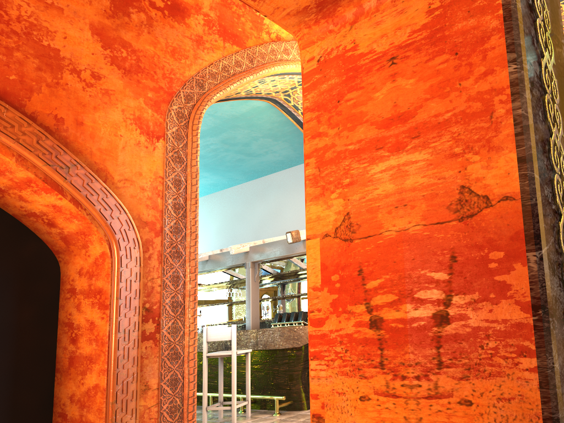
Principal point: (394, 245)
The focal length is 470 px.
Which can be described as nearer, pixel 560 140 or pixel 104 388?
pixel 560 140

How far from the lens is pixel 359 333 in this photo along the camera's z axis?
2.02m

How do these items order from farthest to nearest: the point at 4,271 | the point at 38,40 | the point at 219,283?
the point at 219,283 → the point at 4,271 → the point at 38,40

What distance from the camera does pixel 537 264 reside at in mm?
1635

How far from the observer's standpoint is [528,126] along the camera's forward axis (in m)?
1.72

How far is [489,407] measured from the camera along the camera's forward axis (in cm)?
167

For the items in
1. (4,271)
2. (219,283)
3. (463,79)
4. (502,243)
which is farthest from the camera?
(219,283)

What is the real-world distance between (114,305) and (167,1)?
2.69 meters

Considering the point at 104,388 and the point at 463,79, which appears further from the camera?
the point at 104,388

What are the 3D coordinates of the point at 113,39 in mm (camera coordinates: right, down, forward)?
(-2260, -1628, 3721)

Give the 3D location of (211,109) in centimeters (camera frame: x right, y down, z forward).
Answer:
(-271, -197, 684)

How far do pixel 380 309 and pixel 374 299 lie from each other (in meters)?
0.06

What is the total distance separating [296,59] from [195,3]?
125 centimetres

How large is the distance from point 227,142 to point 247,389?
414 cm

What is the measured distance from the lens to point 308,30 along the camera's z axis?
2.34 m

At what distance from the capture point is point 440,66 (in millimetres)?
1928

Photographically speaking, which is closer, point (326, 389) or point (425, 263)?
point (425, 263)

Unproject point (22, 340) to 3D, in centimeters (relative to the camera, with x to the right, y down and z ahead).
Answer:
(-288, 74, 364)

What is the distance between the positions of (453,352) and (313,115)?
1.35 metres

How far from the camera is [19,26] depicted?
3191 millimetres

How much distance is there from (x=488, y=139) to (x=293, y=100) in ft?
17.5

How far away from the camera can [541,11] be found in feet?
6.73

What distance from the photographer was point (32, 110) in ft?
10.5
